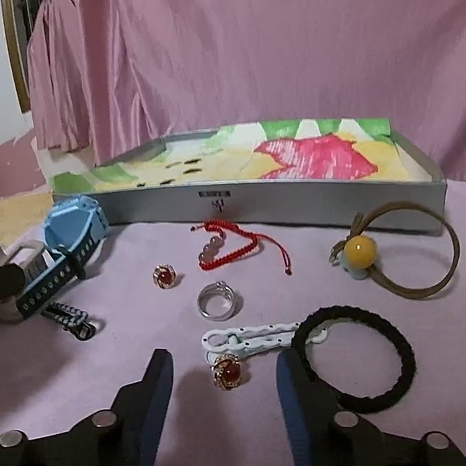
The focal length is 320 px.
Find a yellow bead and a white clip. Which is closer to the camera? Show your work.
Yellow bead: pixel (359, 252), depth ≈ 15.8 cm
White clip: pixel (243, 342), depth ≈ 13.7 cm
Depths: 13.7 < 15.8
Closer to the camera: white clip
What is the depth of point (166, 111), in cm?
93.9
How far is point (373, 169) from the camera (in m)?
0.298
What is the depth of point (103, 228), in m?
0.247
